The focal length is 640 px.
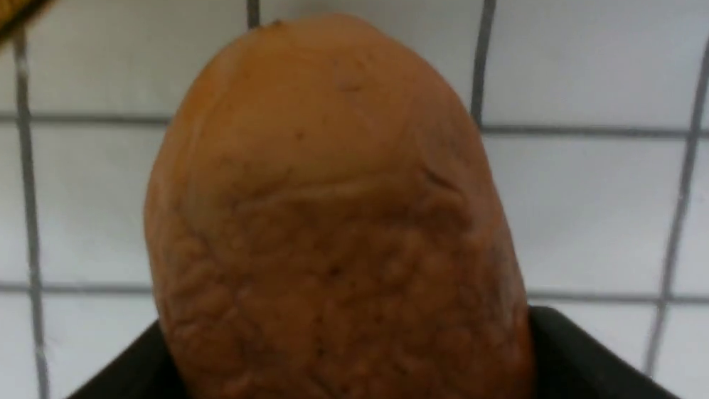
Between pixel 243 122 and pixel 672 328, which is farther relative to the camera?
pixel 672 328

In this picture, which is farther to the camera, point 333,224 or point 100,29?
point 100,29

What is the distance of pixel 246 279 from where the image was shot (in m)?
0.076

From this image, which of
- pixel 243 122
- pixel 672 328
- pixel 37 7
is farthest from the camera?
pixel 672 328

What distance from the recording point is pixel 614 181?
0.145 meters

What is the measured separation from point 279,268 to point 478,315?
0.087 ft

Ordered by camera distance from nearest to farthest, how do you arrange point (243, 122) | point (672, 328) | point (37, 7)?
point (243, 122) → point (37, 7) → point (672, 328)

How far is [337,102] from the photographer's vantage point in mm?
76

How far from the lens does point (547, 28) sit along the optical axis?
136 millimetres

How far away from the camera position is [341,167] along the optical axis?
0.075 metres

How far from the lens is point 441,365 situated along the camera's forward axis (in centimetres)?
8.2

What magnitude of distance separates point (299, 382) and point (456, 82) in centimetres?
8.0

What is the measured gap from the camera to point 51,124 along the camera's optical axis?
0.440 feet

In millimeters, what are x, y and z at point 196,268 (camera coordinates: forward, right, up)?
(78, -19, -8)

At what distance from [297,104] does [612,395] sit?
55mm

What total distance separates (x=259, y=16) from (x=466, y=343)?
8.1 centimetres

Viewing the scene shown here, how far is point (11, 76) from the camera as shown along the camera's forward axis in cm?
13.1

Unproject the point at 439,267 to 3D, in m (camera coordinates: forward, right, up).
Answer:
(0.079, 0.010, -0.008)

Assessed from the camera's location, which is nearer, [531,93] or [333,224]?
[333,224]

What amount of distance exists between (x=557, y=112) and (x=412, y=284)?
0.254 ft

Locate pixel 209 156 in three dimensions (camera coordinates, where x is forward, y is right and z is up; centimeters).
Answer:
(7.6, -1.7, 0.5)

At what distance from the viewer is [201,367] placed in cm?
8.2

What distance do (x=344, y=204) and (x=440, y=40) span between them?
71 mm
